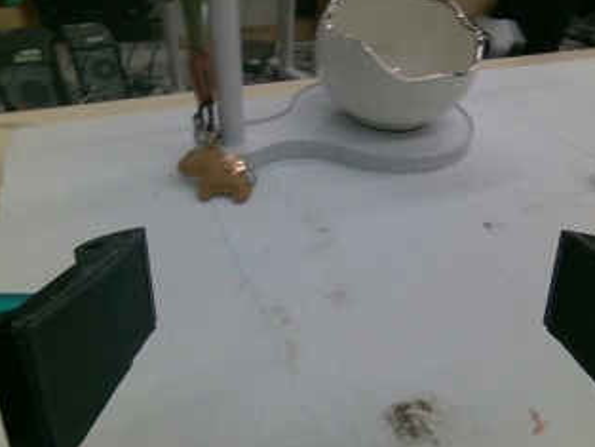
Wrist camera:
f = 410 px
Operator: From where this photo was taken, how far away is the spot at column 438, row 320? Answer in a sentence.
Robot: The spot at column 438, row 320 appears at a camera distance of 21.8 centimetres.
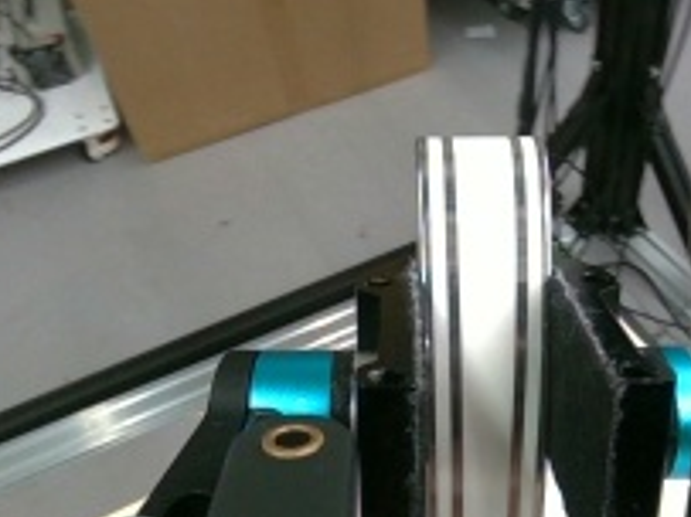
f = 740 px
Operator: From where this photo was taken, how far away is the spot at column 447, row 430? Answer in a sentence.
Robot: The spot at column 447, row 430 appears at a camera distance of 9.2 centimetres.
